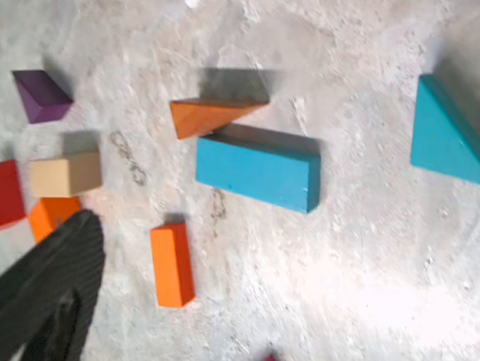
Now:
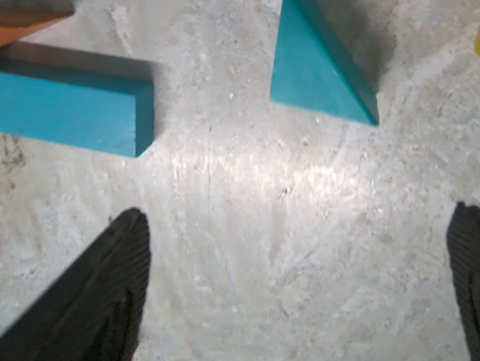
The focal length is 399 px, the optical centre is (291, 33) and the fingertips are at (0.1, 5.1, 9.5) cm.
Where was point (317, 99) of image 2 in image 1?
[449, 165]
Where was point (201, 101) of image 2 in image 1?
[356, 172]
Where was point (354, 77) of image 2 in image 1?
out of view
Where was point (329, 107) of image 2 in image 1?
[460, 173]
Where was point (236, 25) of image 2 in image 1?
[383, 111]
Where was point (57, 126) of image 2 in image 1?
[253, 184]
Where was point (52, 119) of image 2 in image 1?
[251, 178]
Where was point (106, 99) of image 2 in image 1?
[288, 164]
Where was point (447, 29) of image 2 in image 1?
out of view
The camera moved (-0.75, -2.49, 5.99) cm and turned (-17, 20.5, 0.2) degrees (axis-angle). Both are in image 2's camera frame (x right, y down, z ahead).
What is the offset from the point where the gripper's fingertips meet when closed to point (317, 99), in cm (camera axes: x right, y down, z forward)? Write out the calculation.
In image 1: (449, 165)
Lens distortion: small, but non-square pixels can throw off triangulation
Depth ~ 15.0 cm
Right of the camera ~ 1.0 cm
Down from the camera ~ 2.3 cm
Offset = (right, down, depth) - fingertips = (1.0, 2.3, 15.0) - (0.1, 5.1, 9.5) = (0.9, -2.8, 5.5) cm
Between the fingers? no
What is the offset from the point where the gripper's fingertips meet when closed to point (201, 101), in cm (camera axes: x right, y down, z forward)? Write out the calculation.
In image 1: (356, 172)
Lens distortion: small, but non-square pixels can throw off triangulation
Depth ~ 17.9 cm
Right of the camera ~ -4.0 cm
Down from the camera ~ 2.8 cm
Offset = (right, down, depth) - fingertips = (-4.0, 2.8, 17.9) - (0.1, 5.1, 9.5) = (-4.1, -2.3, 8.4) cm
Between the fingers? no
